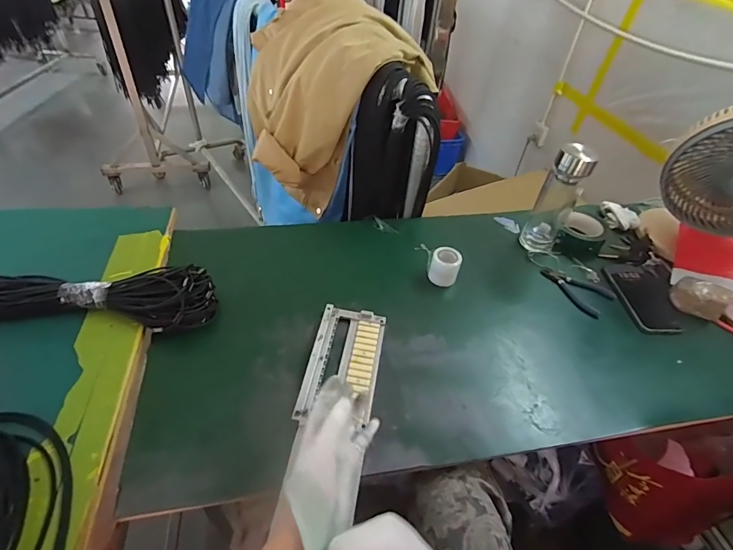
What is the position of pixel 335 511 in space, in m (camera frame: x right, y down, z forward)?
(-0.029, 0.212, 0.362)

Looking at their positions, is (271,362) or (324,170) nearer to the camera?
(271,362)

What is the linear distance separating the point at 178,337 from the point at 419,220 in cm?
51.5

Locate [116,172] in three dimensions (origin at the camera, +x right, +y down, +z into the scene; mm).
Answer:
(-1231, -503, 1955)

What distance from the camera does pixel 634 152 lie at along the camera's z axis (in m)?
1.300

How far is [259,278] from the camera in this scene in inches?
27.31

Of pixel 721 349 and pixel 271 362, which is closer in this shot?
pixel 271 362

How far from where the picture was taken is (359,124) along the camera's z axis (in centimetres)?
83.0

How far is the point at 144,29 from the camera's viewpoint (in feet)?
6.061

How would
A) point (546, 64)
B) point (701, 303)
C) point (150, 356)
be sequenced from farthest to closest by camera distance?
point (546, 64) > point (701, 303) > point (150, 356)

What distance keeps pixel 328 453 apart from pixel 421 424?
202mm

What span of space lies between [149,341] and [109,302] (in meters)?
0.086

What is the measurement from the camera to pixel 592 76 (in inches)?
59.18

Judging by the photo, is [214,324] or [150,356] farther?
[214,324]

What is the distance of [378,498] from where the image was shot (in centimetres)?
80.0

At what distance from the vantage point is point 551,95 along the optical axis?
1.592m

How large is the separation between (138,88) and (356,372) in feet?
6.056

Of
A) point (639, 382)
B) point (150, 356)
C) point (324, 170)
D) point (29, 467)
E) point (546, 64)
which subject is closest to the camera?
point (29, 467)

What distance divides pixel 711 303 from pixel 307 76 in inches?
32.83

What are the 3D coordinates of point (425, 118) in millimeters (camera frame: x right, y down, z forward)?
(104, -278, 723)

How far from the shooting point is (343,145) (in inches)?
33.62

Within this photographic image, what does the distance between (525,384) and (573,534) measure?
83.9cm

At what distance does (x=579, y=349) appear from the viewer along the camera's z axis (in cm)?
66.8
